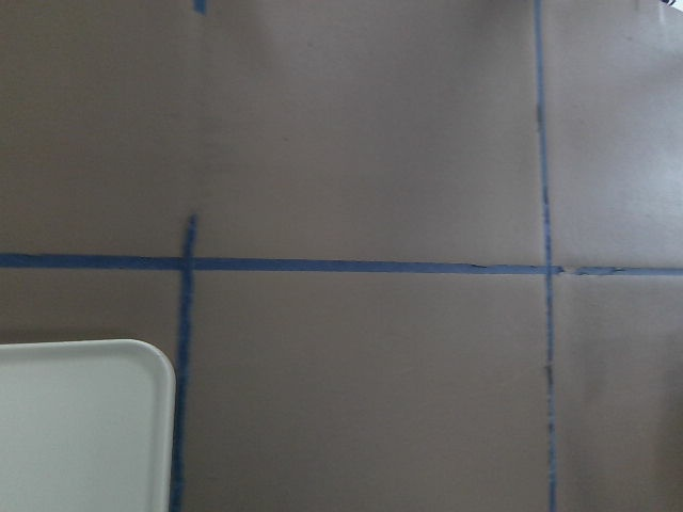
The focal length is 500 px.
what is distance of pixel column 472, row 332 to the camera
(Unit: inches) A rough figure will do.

20

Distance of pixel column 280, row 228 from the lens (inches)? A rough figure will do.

16

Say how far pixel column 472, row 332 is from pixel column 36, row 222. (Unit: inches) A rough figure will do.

15

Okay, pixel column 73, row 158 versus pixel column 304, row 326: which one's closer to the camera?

pixel column 73, row 158

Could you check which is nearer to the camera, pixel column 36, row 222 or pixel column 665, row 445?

pixel column 36, row 222

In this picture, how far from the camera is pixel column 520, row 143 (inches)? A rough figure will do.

22

